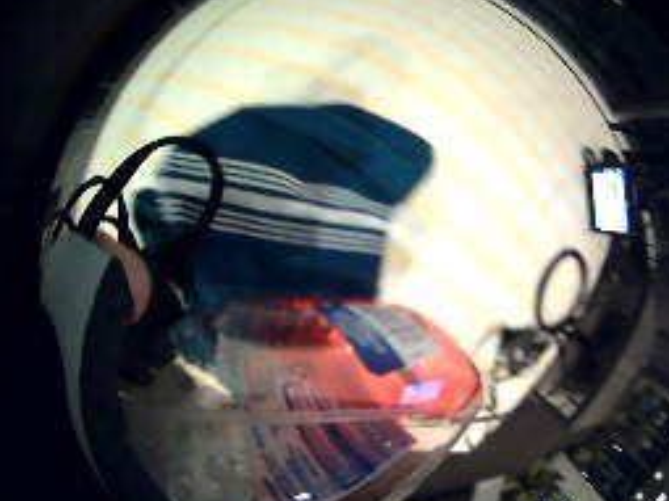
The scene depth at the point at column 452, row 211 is 0.207 m.
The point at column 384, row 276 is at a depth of 0.224 m.
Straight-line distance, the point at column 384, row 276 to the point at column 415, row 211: 0.084 m.
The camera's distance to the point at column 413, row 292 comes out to 0.226 m.
